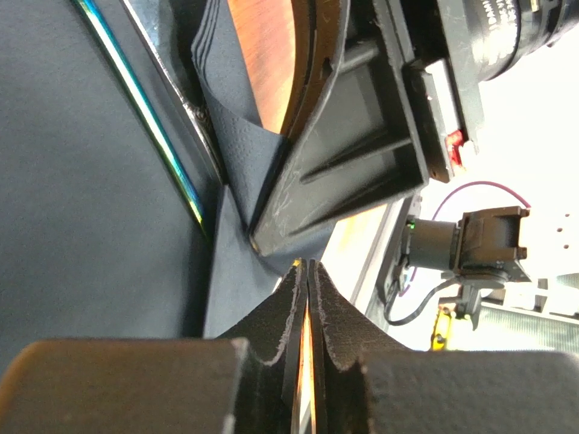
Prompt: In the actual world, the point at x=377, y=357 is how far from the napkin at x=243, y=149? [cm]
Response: 13.5 centimeters

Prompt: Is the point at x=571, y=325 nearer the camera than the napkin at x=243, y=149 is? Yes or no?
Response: No

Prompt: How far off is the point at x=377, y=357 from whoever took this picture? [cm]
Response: 3.2 centimeters

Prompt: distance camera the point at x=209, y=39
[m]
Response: 0.144 meters

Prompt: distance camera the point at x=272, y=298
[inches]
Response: 4.0 inches

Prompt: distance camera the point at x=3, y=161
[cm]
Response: 9.8 centimeters

